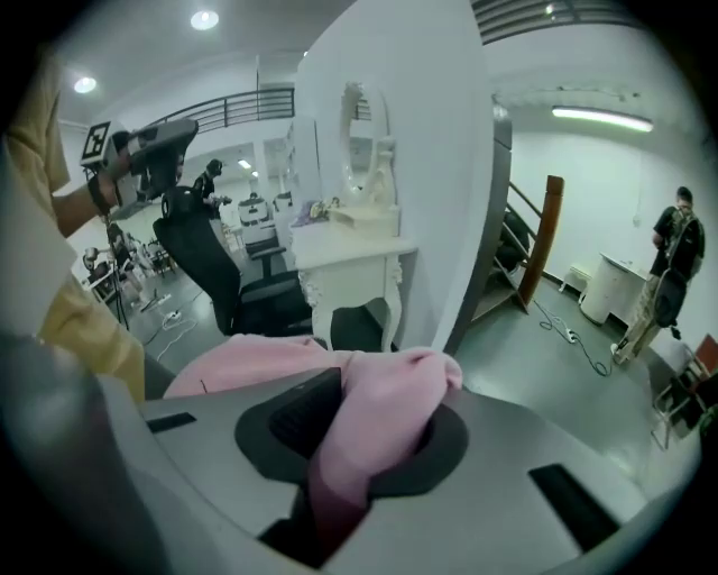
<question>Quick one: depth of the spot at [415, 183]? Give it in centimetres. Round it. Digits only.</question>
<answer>57</answer>
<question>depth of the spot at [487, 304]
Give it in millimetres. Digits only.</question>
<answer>1234</answer>
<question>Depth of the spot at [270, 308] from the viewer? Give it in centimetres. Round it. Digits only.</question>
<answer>79</answer>
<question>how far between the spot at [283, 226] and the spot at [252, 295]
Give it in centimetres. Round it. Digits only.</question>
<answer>183</answer>
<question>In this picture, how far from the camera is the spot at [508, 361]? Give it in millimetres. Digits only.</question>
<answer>941</answer>
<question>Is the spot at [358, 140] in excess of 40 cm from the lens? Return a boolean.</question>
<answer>true</answer>
